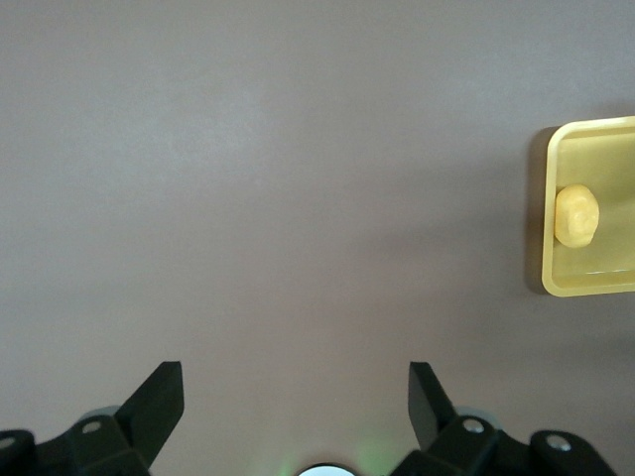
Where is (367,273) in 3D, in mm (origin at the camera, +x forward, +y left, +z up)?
(614, -75, -49)

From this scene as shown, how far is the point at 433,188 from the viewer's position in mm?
582

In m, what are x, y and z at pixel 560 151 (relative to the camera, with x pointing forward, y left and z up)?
(0.565, -0.355, 0.135)

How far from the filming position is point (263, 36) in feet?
1.775

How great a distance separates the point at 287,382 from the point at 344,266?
23.1cm

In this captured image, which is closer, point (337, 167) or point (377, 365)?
point (337, 167)

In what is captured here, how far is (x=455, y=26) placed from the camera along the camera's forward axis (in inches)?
20.85

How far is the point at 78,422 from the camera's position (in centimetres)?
10.6

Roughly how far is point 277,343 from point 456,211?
0.361m

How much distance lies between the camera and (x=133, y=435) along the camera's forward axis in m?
0.114

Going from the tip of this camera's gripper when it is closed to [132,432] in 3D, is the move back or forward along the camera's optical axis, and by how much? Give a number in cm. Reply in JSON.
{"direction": "back", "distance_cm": 5.0}

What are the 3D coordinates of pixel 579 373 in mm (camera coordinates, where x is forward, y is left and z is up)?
(641, -436, -221)

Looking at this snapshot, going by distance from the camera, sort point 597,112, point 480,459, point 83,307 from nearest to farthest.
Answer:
point 480,459
point 597,112
point 83,307

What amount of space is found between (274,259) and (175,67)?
318 mm

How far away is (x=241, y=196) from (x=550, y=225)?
468 millimetres

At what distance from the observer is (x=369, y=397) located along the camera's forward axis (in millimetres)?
664

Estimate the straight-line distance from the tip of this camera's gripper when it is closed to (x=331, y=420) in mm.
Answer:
573

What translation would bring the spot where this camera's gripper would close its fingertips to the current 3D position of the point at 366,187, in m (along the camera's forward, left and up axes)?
(0.420, -0.080, 0.145)

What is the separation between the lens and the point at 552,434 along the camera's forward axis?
0.100 m

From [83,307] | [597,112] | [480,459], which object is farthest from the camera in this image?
[83,307]

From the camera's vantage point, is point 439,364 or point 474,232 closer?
point 474,232

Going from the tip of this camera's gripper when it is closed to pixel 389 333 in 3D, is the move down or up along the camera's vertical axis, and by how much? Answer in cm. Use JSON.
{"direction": "down", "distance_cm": 8.9}

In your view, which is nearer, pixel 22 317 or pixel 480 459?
pixel 480 459

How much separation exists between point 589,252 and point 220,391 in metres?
0.650

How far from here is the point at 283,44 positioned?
54.3 centimetres

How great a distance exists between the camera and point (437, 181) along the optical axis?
57.9 cm

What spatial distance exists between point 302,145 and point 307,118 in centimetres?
3.9
